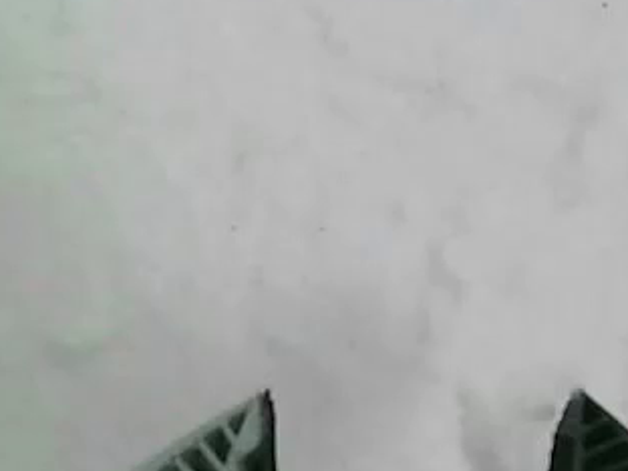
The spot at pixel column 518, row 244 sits 17.5 centimetres from the camera.
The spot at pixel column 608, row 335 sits 16.8 centimetres from the camera.
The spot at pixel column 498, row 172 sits 17.9 centimetres from the camera.
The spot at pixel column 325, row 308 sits 18.0 centimetres from the camera.
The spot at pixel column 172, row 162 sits 19.4 centimetres from the camera.
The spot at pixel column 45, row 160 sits 20.0 centimetres from the camera.
